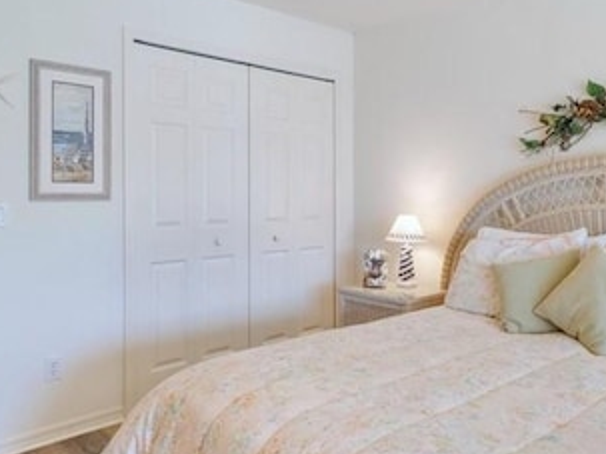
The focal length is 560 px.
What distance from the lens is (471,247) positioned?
282cm

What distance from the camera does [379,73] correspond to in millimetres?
3979

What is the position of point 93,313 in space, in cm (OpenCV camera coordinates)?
(-108, 45, 308)

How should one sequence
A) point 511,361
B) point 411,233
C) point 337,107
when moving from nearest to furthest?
point 511,361 → point 411,233 → point 337,107

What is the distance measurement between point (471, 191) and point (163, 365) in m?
2.10

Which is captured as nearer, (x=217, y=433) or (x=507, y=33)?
(x=217, y=433)

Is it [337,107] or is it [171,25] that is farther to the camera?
[337,107]

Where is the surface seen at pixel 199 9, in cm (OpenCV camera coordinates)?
(-60, -131, 338)

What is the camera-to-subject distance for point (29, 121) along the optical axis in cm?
283

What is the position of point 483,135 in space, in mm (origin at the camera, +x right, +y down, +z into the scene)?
(1104, -560, 3284)

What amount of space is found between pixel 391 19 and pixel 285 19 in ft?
2.38

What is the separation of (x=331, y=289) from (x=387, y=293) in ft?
2.87

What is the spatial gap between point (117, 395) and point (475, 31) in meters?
2.95

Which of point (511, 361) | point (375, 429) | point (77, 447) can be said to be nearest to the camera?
point (375, 429)

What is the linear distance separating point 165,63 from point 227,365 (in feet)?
6.77

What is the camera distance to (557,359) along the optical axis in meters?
1.89

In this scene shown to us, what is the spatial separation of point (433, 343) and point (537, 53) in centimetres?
186

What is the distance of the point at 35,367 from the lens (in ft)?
9.52

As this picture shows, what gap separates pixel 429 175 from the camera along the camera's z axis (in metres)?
3.64

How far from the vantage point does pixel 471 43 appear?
10.9 feet

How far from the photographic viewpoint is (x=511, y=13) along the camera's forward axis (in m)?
3.10

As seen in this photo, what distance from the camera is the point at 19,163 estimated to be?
2.81 meters

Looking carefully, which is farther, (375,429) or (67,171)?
(67,171)
